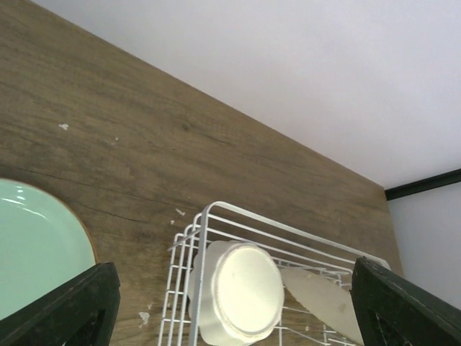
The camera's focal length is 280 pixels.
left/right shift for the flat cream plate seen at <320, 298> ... Right: 118mm
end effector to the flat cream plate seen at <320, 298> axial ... 204mm
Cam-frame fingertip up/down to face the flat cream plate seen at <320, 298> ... Down
